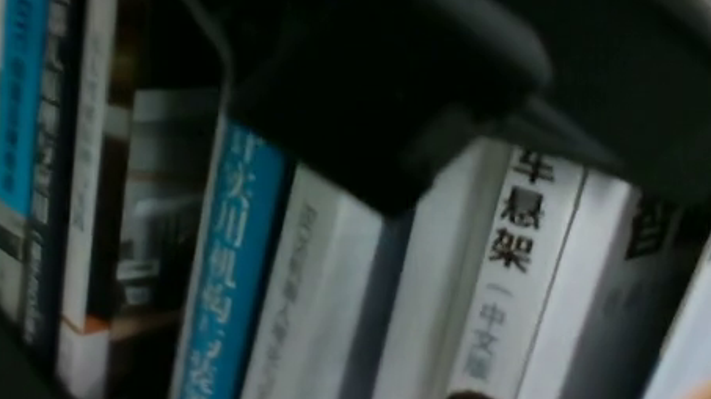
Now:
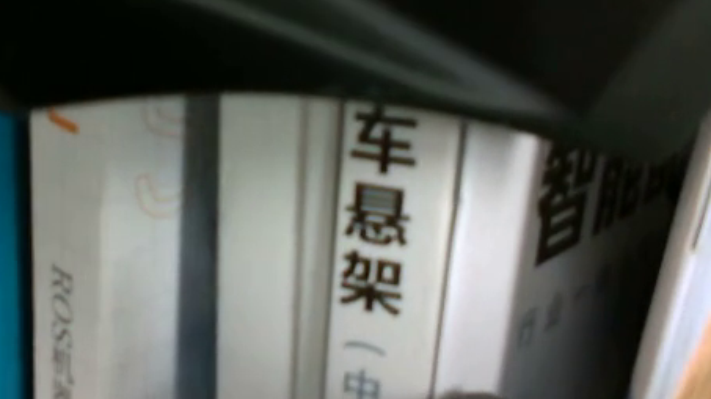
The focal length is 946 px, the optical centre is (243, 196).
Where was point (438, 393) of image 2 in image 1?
[543, 328]
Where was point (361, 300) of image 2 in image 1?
[503, 260]
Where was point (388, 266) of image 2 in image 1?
[524, 240]
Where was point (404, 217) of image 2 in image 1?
[540, 212]
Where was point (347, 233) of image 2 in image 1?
[501, 216]
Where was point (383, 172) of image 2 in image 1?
[532, 182]
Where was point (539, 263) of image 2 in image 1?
[627, 258]
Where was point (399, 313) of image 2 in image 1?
[526, 271]
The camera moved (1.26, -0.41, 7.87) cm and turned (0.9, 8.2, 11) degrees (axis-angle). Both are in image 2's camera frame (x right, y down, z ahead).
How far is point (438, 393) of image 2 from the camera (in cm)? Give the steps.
Same point in image 1: (543, 328)
Lens distortion: small
Without the rotation = (543, 328) rotated by (-0.9, -8.2, -11) degrees = (421, 293)
Parallax in y = 293 - 393 = -100 px
Pixels from centre = 293 - 196 = 97 px
Depth = (focal length * move down - pixels from centre * move ahead) / parallax = (946 * (-0.41) - 97 * 7.87) / (-100) = (-387.86 - 763.39) / (-100) = -1151.25 / (-100) = 11.5 cm
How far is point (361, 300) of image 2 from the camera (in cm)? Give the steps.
Same point in image 1: (503, 260)
Lens distortion: small
Without the rotation = (503, 260) rotated by (-0.9, -8.2, -11) degrees = (371, 236)
Parallax in y = 236 - 300 = -64 px
Pixels from centre = 236 - 196 = 40 px
Depth = (focal length * move down - pixels from centre * move ahead) / parallax = (946 * (-0.41) - 40 * 7.87) / (-64) = (-387.86 - 314.8) / (-64) = -702.66 / (-64) = 11.0 cm
